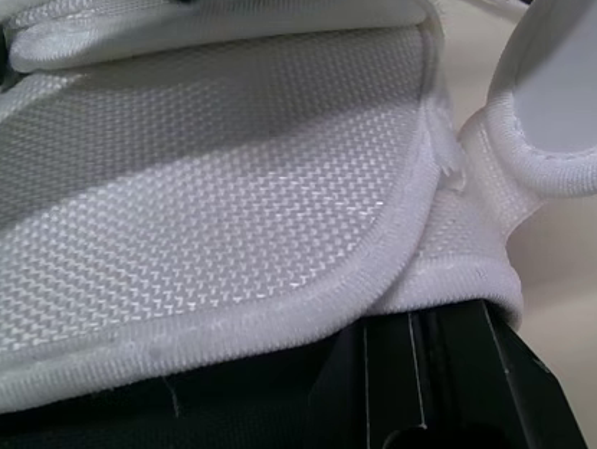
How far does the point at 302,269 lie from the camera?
6.9 centimetres

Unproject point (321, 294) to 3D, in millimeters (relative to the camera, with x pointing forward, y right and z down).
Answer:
(67, 3, 8)

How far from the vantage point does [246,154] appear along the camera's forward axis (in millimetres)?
79

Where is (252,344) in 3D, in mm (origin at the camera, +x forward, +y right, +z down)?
(66, -5, 14)

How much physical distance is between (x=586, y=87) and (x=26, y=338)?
82 millimetres

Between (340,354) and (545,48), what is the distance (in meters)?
0.058

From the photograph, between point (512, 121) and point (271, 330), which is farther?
point (512, 121)

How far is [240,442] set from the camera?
0.083 metres

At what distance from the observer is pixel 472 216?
0.083m

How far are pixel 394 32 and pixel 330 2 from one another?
0.013 m

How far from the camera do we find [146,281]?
0.231 feet

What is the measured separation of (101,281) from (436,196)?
46 millimetres

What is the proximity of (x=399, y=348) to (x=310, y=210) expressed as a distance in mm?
21

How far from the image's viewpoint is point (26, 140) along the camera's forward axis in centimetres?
8.8

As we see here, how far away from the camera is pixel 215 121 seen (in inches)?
3.24

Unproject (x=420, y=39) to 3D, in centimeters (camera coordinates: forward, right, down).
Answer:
(9.5, 2.1, -3.1)

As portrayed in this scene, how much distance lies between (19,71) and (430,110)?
65 millimetres

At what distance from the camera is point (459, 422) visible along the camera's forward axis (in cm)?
5.8

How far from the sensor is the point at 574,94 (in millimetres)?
81
